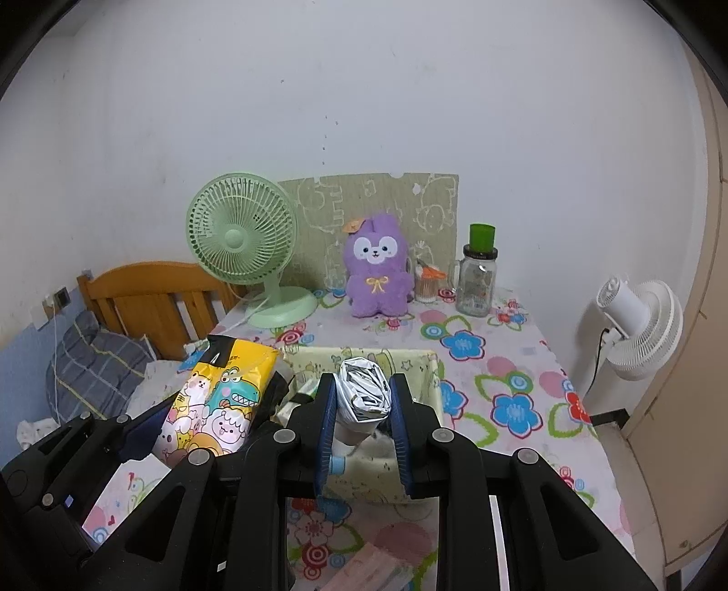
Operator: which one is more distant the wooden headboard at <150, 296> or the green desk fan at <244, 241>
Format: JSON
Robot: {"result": "wooden headboard"}
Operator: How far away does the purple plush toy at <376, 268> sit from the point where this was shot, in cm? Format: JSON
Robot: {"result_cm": 55.3}
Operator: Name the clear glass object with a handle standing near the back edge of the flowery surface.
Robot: A glass jar
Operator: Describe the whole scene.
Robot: A table with a colourful floral cover stands against a pale wall, holding a fan, a soft toy, a jar and a bin with items in it. Dark gripper fingers reach in from the bottom holding a crinkled silver item, and a colourful cartoon-printed packet is to their left. A wooden chair back or headboard is on the left, and a white fan is on the right.
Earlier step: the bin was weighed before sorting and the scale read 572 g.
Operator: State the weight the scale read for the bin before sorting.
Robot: The scale read 572 g for the bin before sorting.
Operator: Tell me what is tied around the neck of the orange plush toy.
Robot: The plush toy is purple, not orange, and it has a yellow bow at its neck.
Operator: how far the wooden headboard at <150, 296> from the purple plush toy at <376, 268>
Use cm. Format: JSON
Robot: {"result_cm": 77.6}
